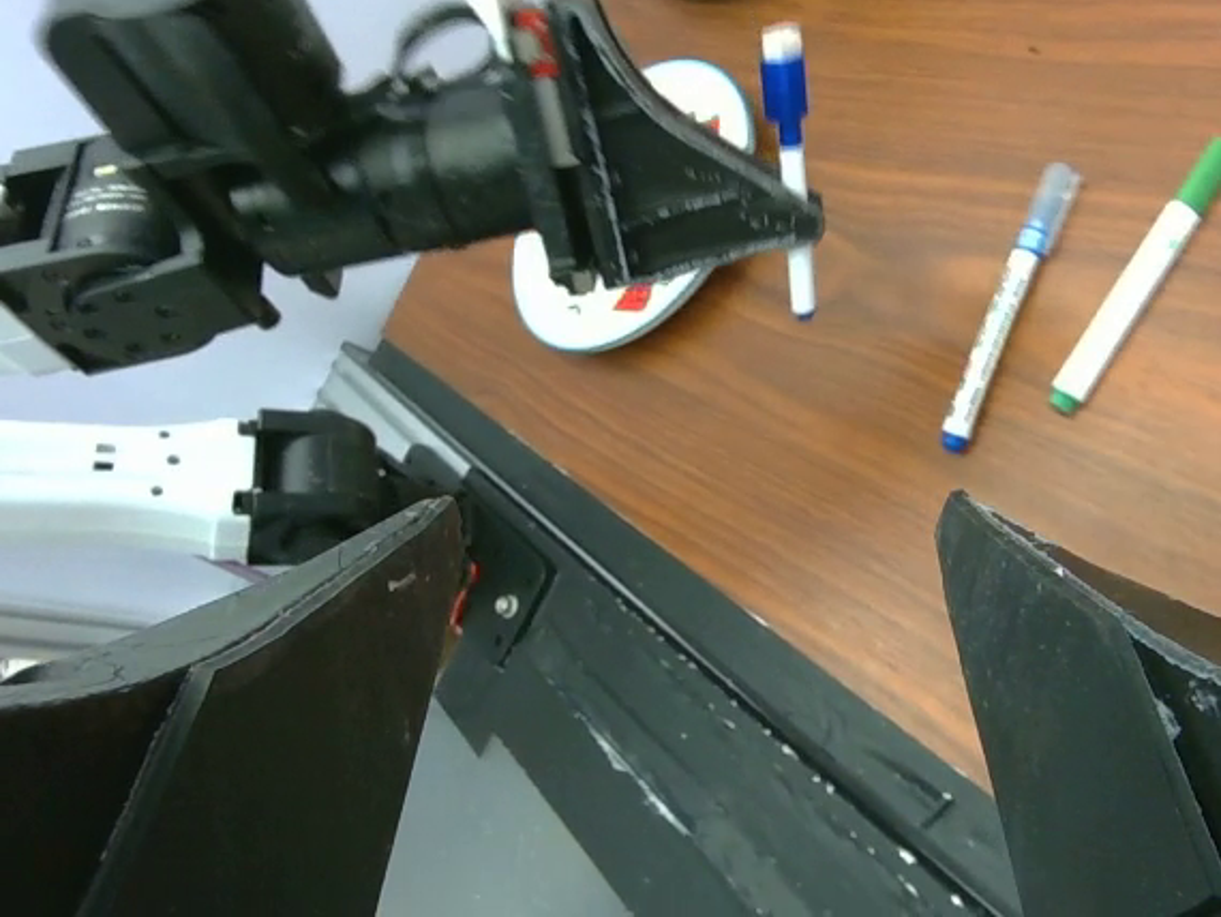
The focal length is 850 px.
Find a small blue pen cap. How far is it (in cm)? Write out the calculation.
Position in the image: (1059, 183)
Edges: (1032, 251), (1066, 166)
Size in the image = sqrt((1066 - 1032)**2 + (251 - 166)**2) = 92 px
Physical size ~ 4.2 cm
Depth = focal length * physical size / size in the image = 850 * 4.2 / 92 = 38.8 cm
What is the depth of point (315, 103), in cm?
26.1
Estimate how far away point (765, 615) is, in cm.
40.4
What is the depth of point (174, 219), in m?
0.278
